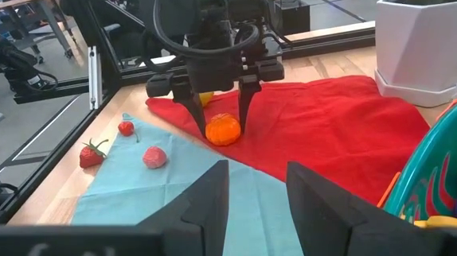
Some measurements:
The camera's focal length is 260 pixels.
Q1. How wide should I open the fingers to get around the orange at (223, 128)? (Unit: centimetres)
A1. 5.1 centimetres.

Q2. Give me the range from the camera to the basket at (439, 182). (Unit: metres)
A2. 0.226 metres.

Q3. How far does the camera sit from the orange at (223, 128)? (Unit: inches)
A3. 14.6 inches.

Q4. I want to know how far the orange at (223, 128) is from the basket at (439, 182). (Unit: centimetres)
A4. 24.9 centimetres.

